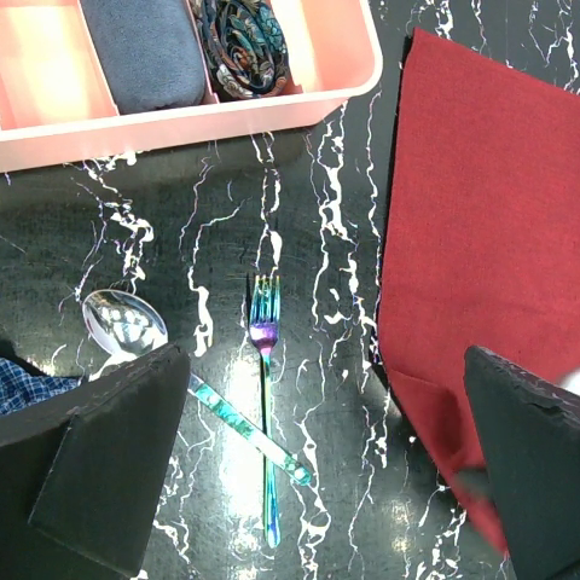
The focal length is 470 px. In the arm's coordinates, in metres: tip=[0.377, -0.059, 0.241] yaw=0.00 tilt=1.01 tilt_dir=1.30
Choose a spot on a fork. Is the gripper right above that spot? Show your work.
Fork: pixel (265, 307)
Where the gripper would land: (211, 343)
Error right in the picture ≈ 0.041 m
Error up in the picture ≈ 0.029 m
Picture right, in the arm's axes = (cos(yaw), sin(yaw)) = (cos(0.00), sin(0.00)) = (1.000, 0.000)
Picture up, in the arm's axes = (-sin(yaw), cos(yaw)) = (0.000, 1.000)
Move = error right × picture right + error up × picture up = 0.041 × (1.000, 0.000) + 0.029 × (0.000, 1.000) = (0.041, 0.029) m
Target = tip + move = (0.377, -0.059) + (0.041, 0.029) = (0.418, -0.030) m
Length of the move = √(0.041² + 0.029²) = 0.050 m
Lined up (within 0.02 m)? 0.050 ≥ 0.02, so no
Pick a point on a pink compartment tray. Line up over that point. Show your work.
Pink compartment tray: pixel (331, 71)
Where the gripper would land: (211, 343)
Error right in the picture ≈ 0.082 m
Error up in the picture ≈ 0.221 m
Picture right, in the arm's axes = (cos(yaw), sin(yaw)) = (cos(0.00), sin(0.00)) = (1.000, 0.000)
Picture up, in the arm's axes = (-sin(yaw), cos(yaw)) = (0.000, 1.000)
Move = error right × picture right + error up × picture up = 0.082 × (1.000, 0.000) + 0.221 × (0.000, 1.000) = (0.082, 0.221) m
Target = tip + move = (0.377, -0.059) + (0.082, 0.221) = (0.459, 0.162) m
Length of the move = √(0.082² + 0.221²) = 0.236 m
Already lined up (within 0.02 m)? 0.236 ≥ 0.02, so no
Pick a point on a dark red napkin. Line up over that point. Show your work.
Dark red napkin: pixel (552, 226)
Where the gripper would land: (211, 343)
Error right in the picture ≈ 0.342 m
Error up in the picture ≈ 0.124 m
Picture right, in the arm's axes = (cos(yaw), sin(yaw)) = (cos(0.00), sin(0.00)) = (1.000, 0.000)
Picture up, in the arm's axes = (-sin(yaw), cos(yaw)) = (0.000, 1.000)
Move = error right × picture right + error up × picture up = 0.342 × (1.000, 0.000) + 0.124 × (0.000, 1.000) = (0.342, 0.124) m
Target = tip + move = (0.377, -0.059) + (0.342, 0.124) = (0.719, 0.065) m
Length of the move = √(0.342² + 0.124²) = 0.364 m
Already lined up (within 0.02 m)? 0.364 ≥ 0.02, so no
